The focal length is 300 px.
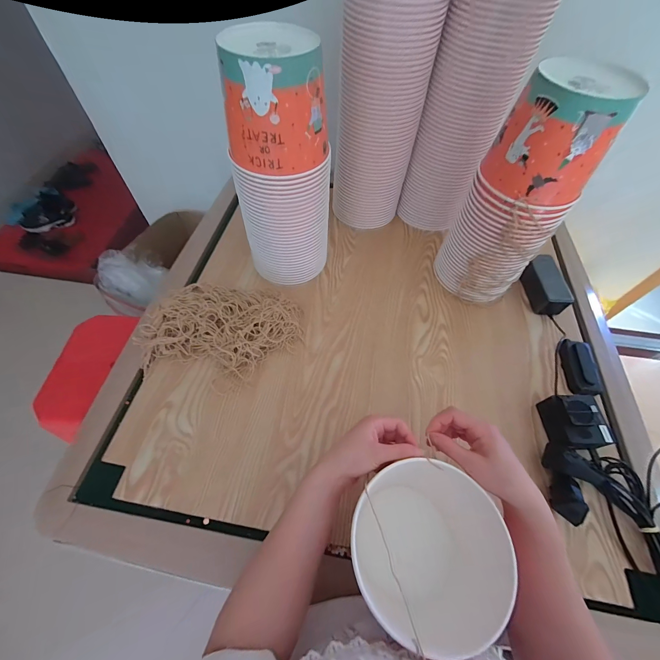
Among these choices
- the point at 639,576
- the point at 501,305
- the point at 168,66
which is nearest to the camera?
the point at 639,576

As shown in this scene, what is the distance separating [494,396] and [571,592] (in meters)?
0.275

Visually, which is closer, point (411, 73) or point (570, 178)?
point (570, 178)

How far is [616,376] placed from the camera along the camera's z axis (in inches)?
22.33

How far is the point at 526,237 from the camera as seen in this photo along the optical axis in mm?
484

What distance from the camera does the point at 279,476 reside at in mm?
455

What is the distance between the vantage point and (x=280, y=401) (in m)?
0.512

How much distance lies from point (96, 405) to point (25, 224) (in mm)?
1908

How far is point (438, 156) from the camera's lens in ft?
2.086

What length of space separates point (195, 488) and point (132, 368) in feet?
0.778

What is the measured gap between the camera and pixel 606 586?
15.80 inches

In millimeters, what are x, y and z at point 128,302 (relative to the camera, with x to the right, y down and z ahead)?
(-598, -81, 899)

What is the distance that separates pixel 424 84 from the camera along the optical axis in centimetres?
55.0

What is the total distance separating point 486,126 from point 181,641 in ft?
3.368

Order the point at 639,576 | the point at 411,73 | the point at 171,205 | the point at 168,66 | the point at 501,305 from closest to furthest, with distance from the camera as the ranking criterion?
the point at 639,576 < the point at 411,73 < the point at 501,305 < the point at 168,66 < the point at 171,205

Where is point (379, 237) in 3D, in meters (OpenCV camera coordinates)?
(0.122, -0.225, 0.741)

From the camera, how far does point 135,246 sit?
3.260 feet

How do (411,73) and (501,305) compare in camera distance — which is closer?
(411,73)

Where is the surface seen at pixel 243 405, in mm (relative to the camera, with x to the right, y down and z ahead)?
(-143, 127, 504)

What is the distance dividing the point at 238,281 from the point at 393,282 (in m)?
0.332

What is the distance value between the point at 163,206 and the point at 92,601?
115.3cm

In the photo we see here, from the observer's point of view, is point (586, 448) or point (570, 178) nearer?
point (570, 178)

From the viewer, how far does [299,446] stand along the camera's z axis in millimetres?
477
